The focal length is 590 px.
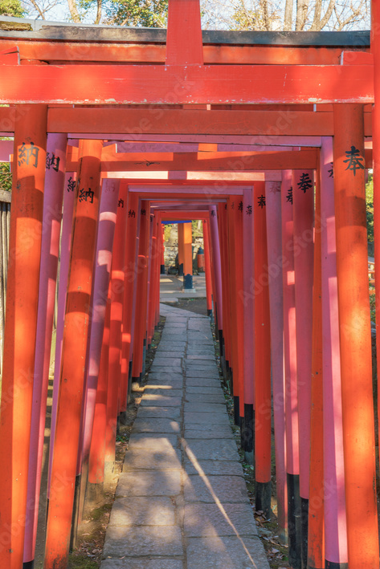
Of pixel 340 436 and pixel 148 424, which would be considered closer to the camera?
pixel 340 436

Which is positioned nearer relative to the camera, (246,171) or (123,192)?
(246,171)

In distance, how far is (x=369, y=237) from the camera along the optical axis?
2606 centimetres

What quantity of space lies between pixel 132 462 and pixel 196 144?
3.43 meters

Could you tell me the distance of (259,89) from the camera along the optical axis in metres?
2.10

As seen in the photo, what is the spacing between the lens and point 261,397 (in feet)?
14.9

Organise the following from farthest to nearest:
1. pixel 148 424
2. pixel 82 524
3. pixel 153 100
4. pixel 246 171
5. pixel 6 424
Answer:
pixel 148 424 → pixel 82 524 → pixel 246 171 → pixel 6 424 → pixel 153 100

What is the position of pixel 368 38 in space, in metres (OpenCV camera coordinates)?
(0.87, -1.19, 2.88)

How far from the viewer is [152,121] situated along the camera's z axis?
8.44 ft

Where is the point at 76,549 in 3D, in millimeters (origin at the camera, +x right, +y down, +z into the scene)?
(-792, 1854, 4132)

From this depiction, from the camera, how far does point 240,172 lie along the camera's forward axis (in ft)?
13.1

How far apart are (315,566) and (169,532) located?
1.55 metres

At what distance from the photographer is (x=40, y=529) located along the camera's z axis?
4.47 metres

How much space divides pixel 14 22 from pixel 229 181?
2158mm

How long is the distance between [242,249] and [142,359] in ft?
10.9

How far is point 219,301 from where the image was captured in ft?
33.5

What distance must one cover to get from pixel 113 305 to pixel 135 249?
1.40 meters

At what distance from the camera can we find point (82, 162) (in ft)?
12.1

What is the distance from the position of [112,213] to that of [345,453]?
290 centimetres

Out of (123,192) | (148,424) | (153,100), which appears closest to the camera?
(153,100)

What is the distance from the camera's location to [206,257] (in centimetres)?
1444

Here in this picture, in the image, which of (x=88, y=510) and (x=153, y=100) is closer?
(x=153, y=100)

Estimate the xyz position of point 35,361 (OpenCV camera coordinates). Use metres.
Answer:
(-0.84, 0.42, 3.21)
